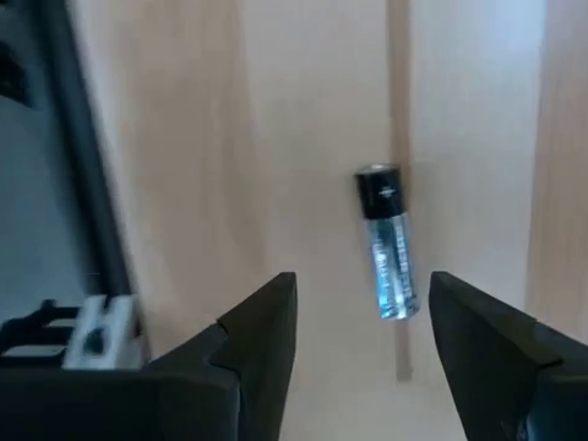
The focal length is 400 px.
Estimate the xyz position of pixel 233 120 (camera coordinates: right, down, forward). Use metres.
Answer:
(-0.019, -0.032, 0.130)

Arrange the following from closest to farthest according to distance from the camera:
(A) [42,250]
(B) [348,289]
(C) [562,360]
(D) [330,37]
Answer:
(C) [562,360], (D) [330,37], (B) [348,289], (A) [42,250]

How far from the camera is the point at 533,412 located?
0.057m

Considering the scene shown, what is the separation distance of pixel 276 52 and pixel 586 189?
0.338ft

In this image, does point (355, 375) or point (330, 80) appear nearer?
point (330, 80)

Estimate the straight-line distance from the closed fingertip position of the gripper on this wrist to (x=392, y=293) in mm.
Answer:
21

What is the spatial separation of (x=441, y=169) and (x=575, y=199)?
0.137 ft

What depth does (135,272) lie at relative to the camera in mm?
153

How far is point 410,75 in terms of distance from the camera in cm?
11.6

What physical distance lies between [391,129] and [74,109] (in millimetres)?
107

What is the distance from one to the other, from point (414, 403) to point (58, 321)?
0.145 m

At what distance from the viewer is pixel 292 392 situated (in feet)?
0.507

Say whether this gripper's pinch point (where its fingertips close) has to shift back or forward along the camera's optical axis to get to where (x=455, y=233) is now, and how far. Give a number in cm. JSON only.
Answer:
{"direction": "forward", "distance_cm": 1.8}

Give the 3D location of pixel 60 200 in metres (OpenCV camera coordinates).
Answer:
(-0.085, -0.007, 0.151)

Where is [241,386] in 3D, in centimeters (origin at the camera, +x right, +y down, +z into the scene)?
(-0.8, 2.5, 6.2)

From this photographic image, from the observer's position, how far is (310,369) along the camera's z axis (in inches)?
5.91

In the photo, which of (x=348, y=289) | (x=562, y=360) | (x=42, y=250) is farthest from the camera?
(x=42, y=250)

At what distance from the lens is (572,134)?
11.1 centimetres

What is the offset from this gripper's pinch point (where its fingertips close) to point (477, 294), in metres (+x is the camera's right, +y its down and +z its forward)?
(0.022, -0.003, -0.023)

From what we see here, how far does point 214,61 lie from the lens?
0.415ft

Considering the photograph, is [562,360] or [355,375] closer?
[562,360]

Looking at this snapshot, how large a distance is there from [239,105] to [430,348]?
0.347 feet

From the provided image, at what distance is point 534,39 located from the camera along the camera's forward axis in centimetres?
10.7

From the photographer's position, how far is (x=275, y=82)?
0.409 ft

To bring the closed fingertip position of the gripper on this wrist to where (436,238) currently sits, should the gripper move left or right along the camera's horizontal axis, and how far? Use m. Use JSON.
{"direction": "right", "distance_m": 0.028}

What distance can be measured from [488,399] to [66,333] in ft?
0.528

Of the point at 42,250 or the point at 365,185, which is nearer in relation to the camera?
the point at 365,185
